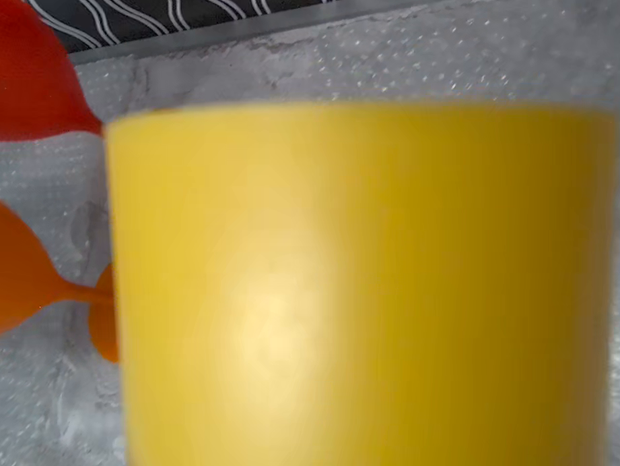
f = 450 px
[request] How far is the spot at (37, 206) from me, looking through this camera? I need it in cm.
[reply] 40 cm
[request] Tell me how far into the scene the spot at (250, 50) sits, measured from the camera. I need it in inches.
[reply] 13 in
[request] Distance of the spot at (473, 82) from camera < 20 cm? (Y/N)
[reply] N
